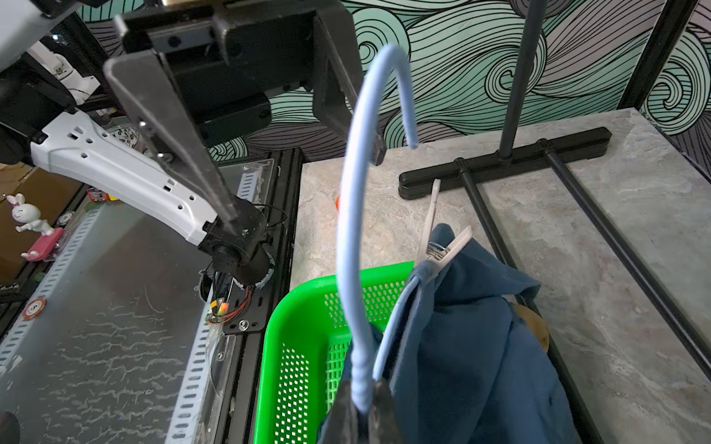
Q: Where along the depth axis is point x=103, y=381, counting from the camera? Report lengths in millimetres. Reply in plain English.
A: The distance from the camera to point x=103, y=381 is 495 mm.
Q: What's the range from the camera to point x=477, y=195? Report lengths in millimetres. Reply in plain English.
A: From where the picture was taken, point x=477, y=195 is about 549 mm away.
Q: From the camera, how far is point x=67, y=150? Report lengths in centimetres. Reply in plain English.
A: Point x=67, y=150 appears at a camera distance of 36.0 cm.
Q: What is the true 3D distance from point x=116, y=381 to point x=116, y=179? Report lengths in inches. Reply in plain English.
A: Point x=116, y=381 and point x=116, y=179 sit about 12.0 in from each other.
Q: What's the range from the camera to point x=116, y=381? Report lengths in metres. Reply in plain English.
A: Point x=116, y=381 appears at a camera distance of 0.491 m.
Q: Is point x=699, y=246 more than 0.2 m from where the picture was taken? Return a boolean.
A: true
